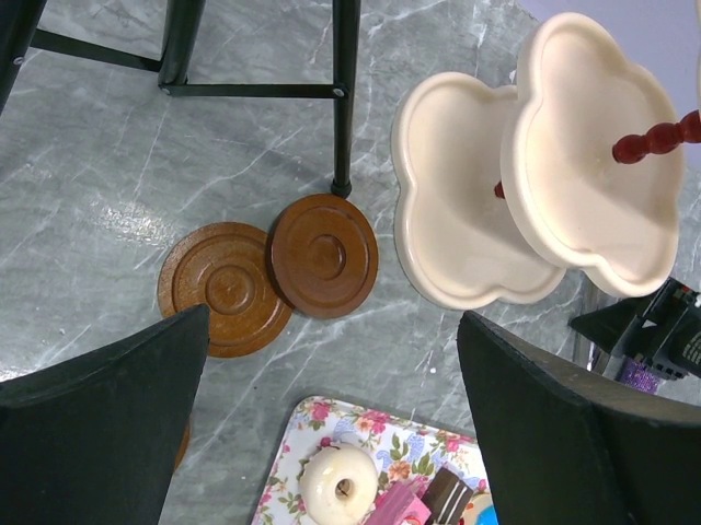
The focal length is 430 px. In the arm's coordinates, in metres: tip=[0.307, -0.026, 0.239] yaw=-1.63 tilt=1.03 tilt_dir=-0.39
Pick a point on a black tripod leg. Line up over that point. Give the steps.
Black tripod leg: at (352, 21)
Spot straight below the gripper: (213, 302)
Offset right in the picture ≈ 0.023 m
Offset up in the picture ≈ 0.133 m
Picture right, in the arm's axes = (cos(yaw), sin(yaw)) = (cos(-1.63), sin(-1.63)) = (-0.059, -0.998)
Picture up, in the arm's axes = (-sin(yaw), cos(yaw)) = (0.998, -0.059)
Move = offset right × picture right + offset up × picture up = 0.023 × (-0.059, -0.998) + 0.133 × (0.998, -0.059) = (0.131, -0.031) m
Target = tip + move = (0.307, -0.026) + (0.131, -0.031) = (0.438, -0.057) m
Length of the move = √(0.131² + (-0.031)²) = 0.135 m
Lined up already (within 0.02 m)? 0.135 ≥ 0.02, so no
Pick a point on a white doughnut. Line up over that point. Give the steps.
White doughnut: at (340, 478)
Spot straight below the gripper: (213, 302)
Offset right in the picture ≈ 0.104 m
Offset up in the picture ≈ -0.149 m
Picture right, in the arm's axes = (cos(yaw), sin(yaw)) = (cos(-1.63), sin(-1.63)) = (-0.059, -0.998)
Picture up, in the arm's axes = (-sin(yaw), cos(yaw)) = (0.998, -0.059)
Move = offset right × picture right + offset up × picture up = 0.104 × (-0.059, -0.998) + (-0.149) × (0.998, -0.059) = (-0.155, -0.095) m
Target = tip + move = (0.307, -0.026) + (-0.155, -0.095) = (0.152, -0.121) m
Length of the move = √((-0.155)² + (-0.095)²) = 0.182 m
Lined up already (within 0.02 m)? 0.182 ≥ 0.02, so no
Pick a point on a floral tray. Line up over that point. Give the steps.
Floral tray: at (408, 451)
Spot straight below the gripper: (213, 302)
Offset right in the picture ≈ 0.194 m
Offset up in the picture ≈ -0.149 m
Picture right, in the arm's axes = (cos(yaw), sin(yaw)) = (cos(-1.63), sin(-1.63)) = (-0.059, -0.998)
Picture up, in the arm's axes = (-sin(yaw), cos(yaw)) = (0.998, -0.059)
Move = offset right × picture right + offset up × picture up = 0.194 × (-0.059, -0.998) + (-0.149) × (0.998, -0.059) = (-0.160, -0.185) m
Target = tip + move = (0.307, -0.026) + (-0.160, -0.185) = (0.147, -0.211) m
Length of the move = √((-0.160)² + (-0.185)²) = 0.245 m
Lined up already (within 0.02 m)? 0.245 ≥ 0.02, so no
